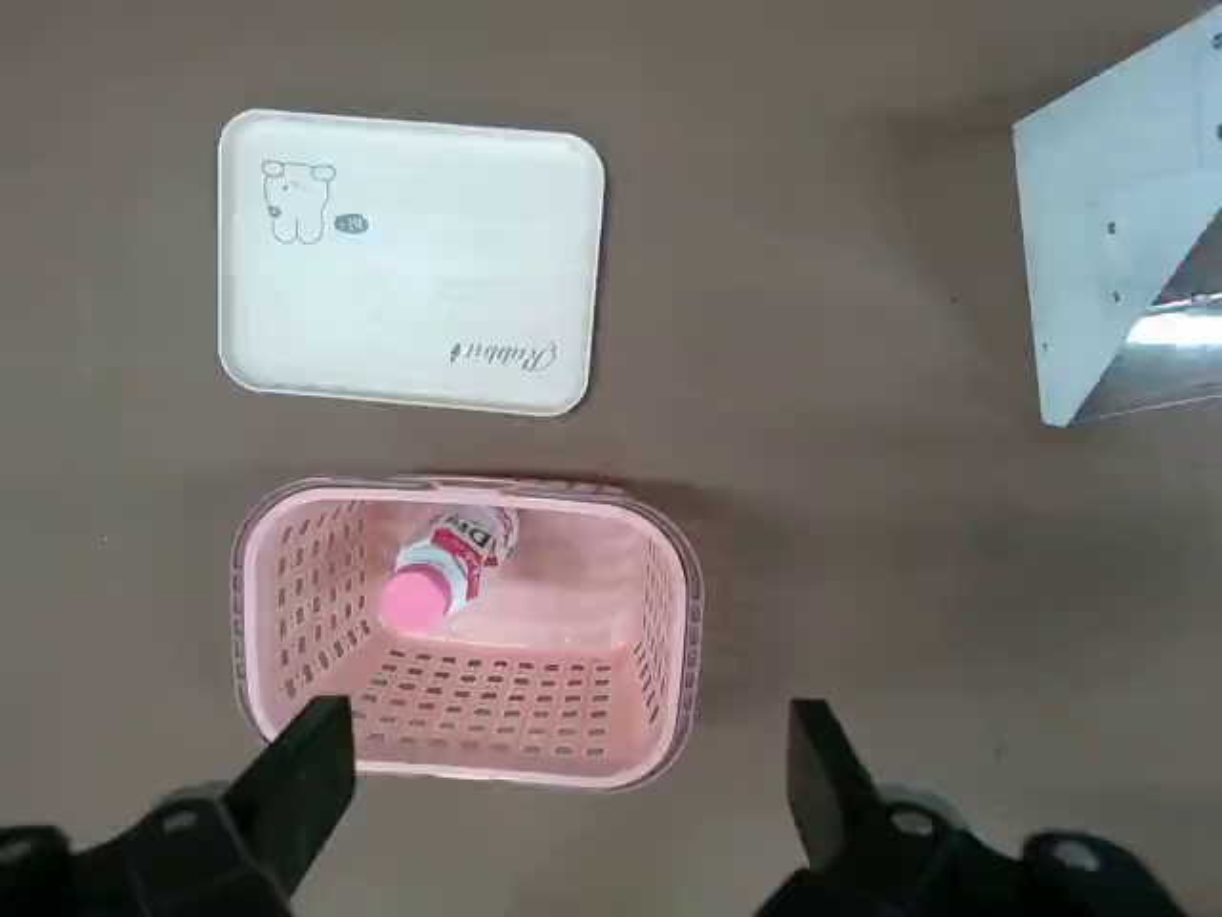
What is the maximum extent of the pink basket? No need to be exact. Don't use digits.
Two hundred ninety-eight millimetres.
Could you tell me whether the pink basket would fit into a gap 100 millimetres wide? (yes/no)
No.
Can you tell how far the bottle is from the camera? No need to be exact. Don't use digits.
Four hundred forty-seven millimetres.
